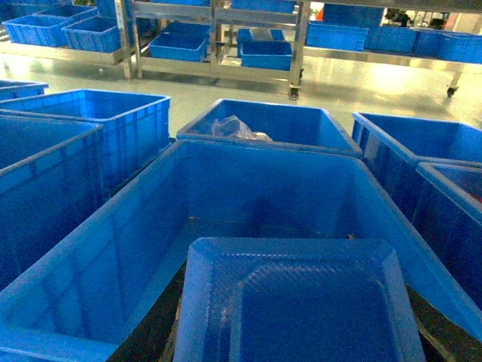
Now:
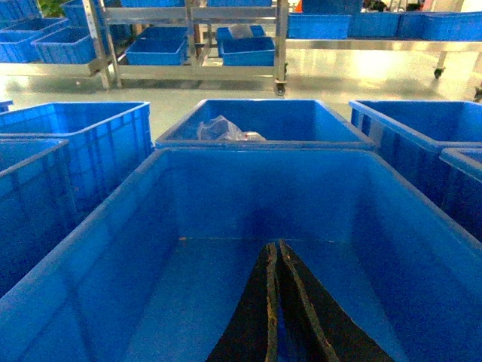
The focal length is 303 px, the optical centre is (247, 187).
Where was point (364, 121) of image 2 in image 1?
[363, 133]
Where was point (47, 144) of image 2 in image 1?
[86, 127]
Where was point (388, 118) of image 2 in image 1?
[382, 132]
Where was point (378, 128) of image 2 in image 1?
[374, 140]
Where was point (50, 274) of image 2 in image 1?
[105, 219]
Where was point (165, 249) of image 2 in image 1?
[177, 224]
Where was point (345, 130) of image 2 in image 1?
[340, 139]
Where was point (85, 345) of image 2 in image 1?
[118, 278]
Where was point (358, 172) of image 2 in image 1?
[345, 175]
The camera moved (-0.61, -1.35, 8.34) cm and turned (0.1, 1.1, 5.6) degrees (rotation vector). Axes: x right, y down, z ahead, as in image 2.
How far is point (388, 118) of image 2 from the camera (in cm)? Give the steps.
In image 1: (382, 132)
Lens distortion: small
Corrected for the turn = (382, 132) rotated by (-0.1, -1.1, -5.6) degrees = (369, 120)
Shift in x = 369 - 388 = -19 px
Pixels from centre = 369 - 247 = 122 px
Depth = (focal length · move right - pixels from centre · move ahead) / shift = (303 · (-0.61) - 122 · 8.34) / (-19) = (-184.83 - 1017.48) / (-19) = -1202.31 / (-19) = 63.3 cm
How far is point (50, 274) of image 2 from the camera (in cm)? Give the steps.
In image 1: (105, 219)
Lens distortion: small
Corrected for the turn = (105, 219) rotated by (-0.1, -1.1, -5.6) degrees = (102, 234)
Shift in x = 102 - 50 = 52 px
Pixels from centre = 102 - 247 = -145 px
Depth = (focal length · move right - pixels from centre · move ahead) / shift = (303 · (-0.61) - (-145) · 8.34) / 52 = (-184.83 - (-1209.3)) / 52 = 1024.47 / 52 = 19.7 cm
